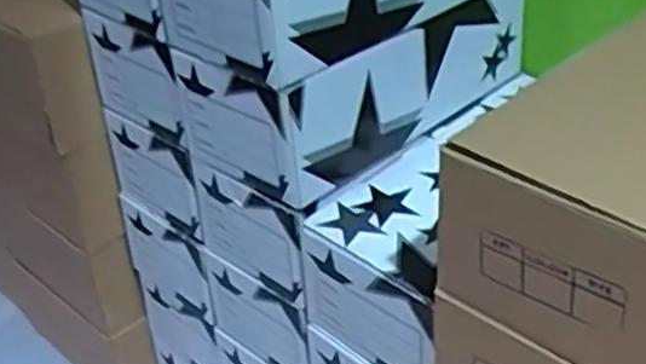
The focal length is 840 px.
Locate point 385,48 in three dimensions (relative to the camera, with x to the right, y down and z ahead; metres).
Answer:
(0.043, -0.092, 0.581)

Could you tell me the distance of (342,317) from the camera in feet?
1.975

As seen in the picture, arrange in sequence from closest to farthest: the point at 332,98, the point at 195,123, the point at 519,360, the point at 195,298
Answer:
the point at 519,360 → the point at 332,98 → the point at 195,123 → the point at 195,298

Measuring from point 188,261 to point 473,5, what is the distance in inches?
12.91

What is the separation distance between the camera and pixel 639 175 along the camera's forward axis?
41.9 cm

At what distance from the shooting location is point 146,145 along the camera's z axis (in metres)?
0.696

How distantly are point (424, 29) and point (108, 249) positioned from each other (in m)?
0.390

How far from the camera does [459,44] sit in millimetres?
644

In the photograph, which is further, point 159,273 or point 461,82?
point 159,273

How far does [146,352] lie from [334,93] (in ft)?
1.518

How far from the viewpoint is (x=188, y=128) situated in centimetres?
62.7

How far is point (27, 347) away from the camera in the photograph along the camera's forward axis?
3.280ft

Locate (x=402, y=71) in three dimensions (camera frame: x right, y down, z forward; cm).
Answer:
(5.7, -7.9, 60.4)

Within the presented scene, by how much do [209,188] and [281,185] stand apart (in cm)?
10.1

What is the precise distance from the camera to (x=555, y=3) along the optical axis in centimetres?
67.0

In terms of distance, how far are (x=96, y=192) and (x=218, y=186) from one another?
0.182m

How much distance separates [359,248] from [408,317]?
0.055 m

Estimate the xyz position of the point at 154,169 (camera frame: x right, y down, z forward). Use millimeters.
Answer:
(-145, -10, 714)

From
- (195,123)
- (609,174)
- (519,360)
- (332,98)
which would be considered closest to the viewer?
(609,174)

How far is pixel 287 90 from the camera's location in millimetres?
528

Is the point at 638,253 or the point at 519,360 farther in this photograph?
the point at 519,360

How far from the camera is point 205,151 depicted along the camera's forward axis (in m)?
0.633

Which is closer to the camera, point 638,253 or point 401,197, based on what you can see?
point 638,253
